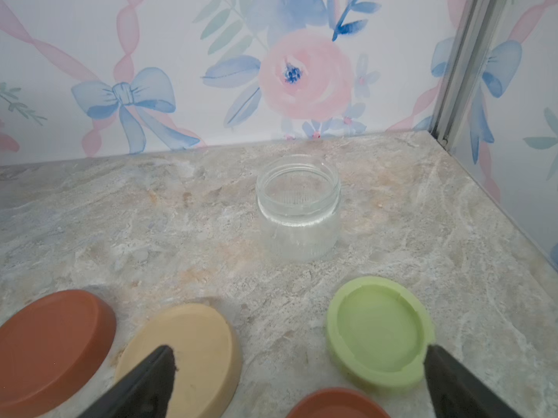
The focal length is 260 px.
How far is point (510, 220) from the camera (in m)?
0.287
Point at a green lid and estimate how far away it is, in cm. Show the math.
Pixel: (380, 326)
Endpoints: (364, 381), (394, 282)
Span in the image = sqrt((394 - 364)**2 + (381 - 282)**2) = 103 px
True span ~ 7.5 cm
Distance = focal length * true span / span in the image = 260 * 7.5 / 103 = 18.9 cm
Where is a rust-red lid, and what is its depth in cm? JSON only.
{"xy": [45, 352], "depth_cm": 19.2}
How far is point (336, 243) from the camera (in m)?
0.272
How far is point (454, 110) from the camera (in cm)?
41.4
